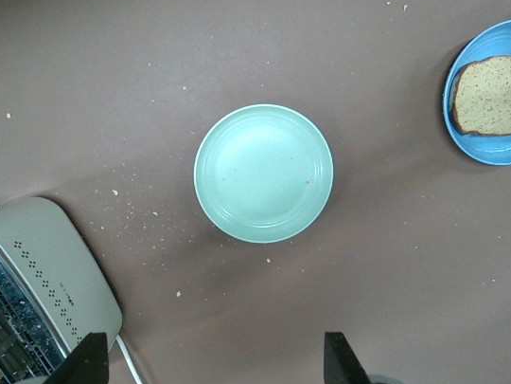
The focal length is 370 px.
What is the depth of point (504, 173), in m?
0.559
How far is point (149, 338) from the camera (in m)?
0.591
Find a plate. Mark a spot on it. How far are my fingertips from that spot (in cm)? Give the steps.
Where the fingertips would meet: pixel (217, 339), depth ≈ 16.4 cm
Plate: pixel (263, 171), depth ≈ 53.6 cm
Ahead = object depth - fingertip depth = 53.6 - 16.4 = 37.2 cm
Right of the fingertips ≈ 4.4 cm
Down from the fingertips ≈ -10.6 cm
Distance = sqrt(ahead^2 + right^2 + down^2) = sqrt(37.2^2 + 4.4^2 + (-10.6)^2) = 38.9 cm
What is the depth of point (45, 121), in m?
0.511
